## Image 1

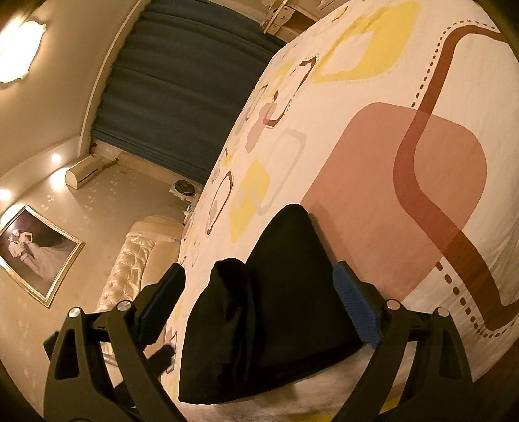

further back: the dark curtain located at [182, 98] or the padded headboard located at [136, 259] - The dark curtain
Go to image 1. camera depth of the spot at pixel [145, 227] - 179 cm
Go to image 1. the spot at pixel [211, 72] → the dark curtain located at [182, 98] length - 56 cm
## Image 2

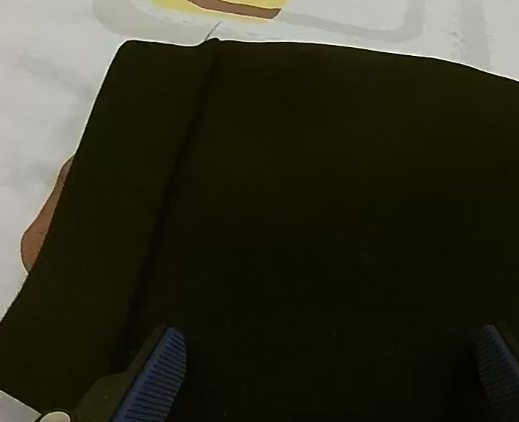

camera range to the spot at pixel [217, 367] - 13 cm
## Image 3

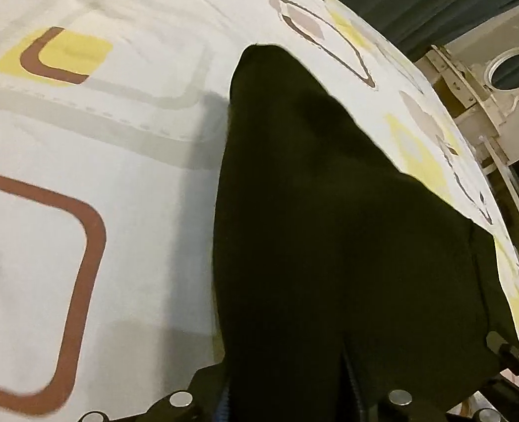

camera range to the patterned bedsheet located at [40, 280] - 10 cm
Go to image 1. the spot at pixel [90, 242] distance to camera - 153 cm
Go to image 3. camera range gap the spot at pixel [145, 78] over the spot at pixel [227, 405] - 12 cm
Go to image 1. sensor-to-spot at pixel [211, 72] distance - 234 cm
